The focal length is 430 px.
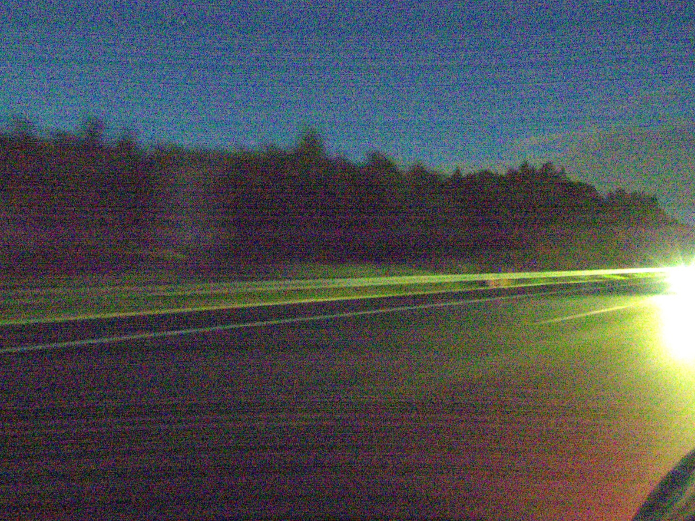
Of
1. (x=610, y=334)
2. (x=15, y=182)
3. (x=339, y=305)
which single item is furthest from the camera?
(x=15, y=182)

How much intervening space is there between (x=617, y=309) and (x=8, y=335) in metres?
15.2

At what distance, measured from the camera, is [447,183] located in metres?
53.1

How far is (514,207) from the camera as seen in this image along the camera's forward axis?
58.2 metres

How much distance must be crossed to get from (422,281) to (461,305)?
234 inches

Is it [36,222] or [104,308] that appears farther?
[36,222]

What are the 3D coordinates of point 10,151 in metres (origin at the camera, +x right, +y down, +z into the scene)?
(-21.14, -6.58, 26.56)

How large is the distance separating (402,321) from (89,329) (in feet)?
21.8

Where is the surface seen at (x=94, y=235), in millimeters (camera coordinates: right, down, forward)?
(-13245, -1259, 22299)

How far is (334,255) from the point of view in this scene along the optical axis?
28274mm

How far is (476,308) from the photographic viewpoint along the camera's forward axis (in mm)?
13024

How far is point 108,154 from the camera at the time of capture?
24.9 m

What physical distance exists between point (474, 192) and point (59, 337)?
50915 mm

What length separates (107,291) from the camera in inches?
429

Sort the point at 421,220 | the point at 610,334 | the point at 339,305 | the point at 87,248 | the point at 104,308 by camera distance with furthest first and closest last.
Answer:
the point at 421,220
the point at 87,248
the point at 339,305
the point at 104,308
the point at 610,334

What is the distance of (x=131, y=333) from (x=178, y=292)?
3832 millimetres

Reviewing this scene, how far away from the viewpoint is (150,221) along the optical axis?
1667cm

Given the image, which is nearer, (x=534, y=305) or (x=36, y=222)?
(x=534, y=305)

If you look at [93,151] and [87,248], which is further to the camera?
[93,151]

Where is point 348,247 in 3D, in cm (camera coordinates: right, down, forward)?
(4, -89, 3040)

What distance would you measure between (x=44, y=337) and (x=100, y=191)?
68.4 ft

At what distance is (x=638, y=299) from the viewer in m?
16.3

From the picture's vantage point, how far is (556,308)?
13.1m
